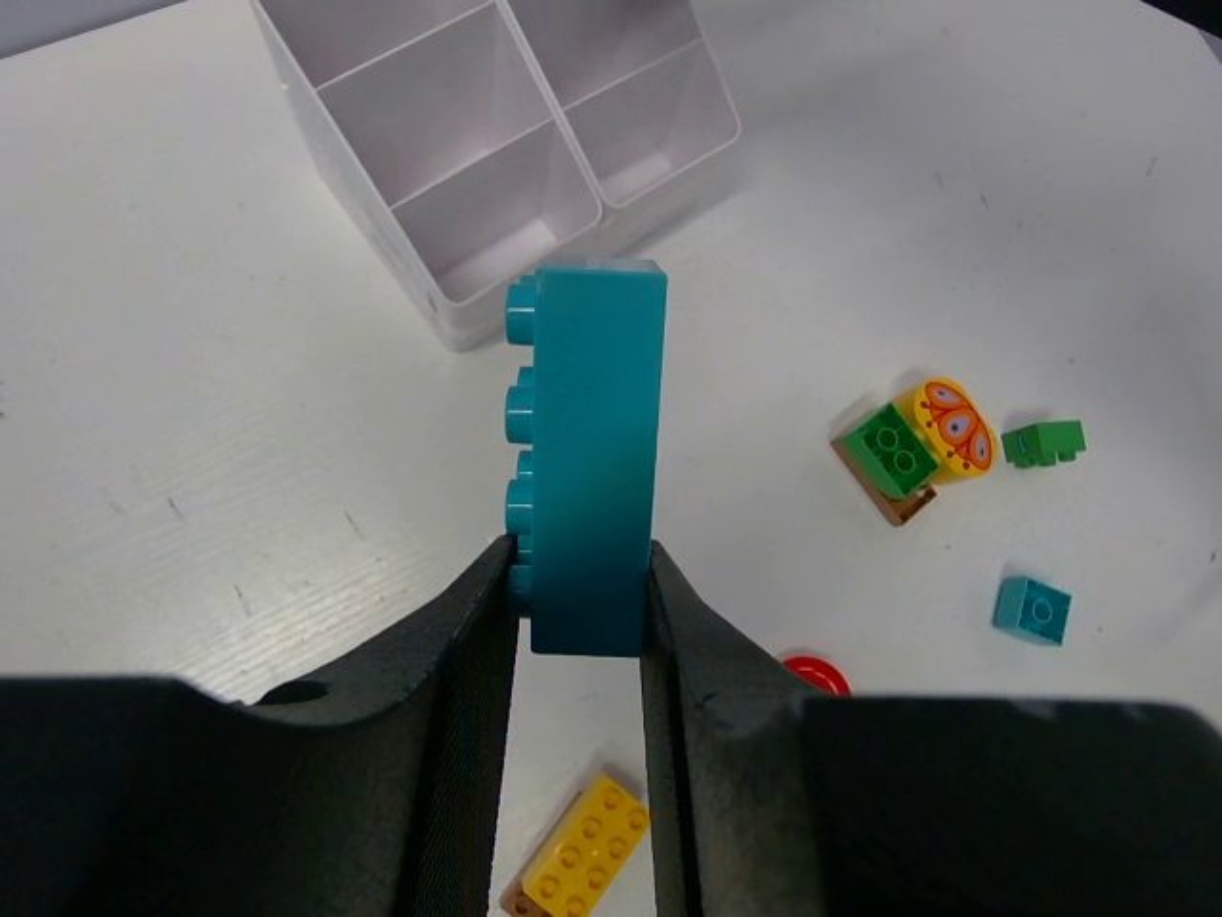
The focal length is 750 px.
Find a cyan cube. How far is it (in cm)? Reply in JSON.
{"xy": [1033, 610], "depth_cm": 42.9}
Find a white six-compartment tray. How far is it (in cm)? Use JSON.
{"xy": [617, 100], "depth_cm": 38.1}
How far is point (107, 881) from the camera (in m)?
0.032
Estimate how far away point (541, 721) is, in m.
0.388
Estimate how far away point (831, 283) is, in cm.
47.2
